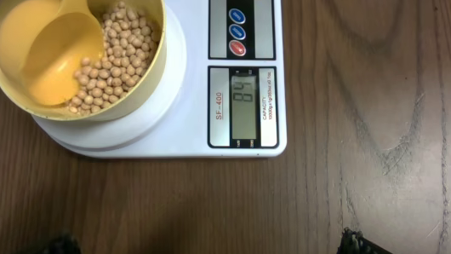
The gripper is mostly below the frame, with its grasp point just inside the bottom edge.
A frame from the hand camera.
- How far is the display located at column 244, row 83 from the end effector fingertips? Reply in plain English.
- 6 inches in a straight line.
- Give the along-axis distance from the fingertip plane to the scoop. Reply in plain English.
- Around 6 inches to go.
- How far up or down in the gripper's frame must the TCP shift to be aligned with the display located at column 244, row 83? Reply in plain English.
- It's 1 inch up.
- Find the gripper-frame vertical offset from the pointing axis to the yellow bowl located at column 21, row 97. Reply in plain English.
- 1 inch up in the wrist view.
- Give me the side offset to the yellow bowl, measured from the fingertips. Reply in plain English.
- 5 inches left, more or less.
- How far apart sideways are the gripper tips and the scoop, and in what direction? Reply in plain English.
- About 5 inches left.
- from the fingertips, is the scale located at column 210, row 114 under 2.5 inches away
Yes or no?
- No.
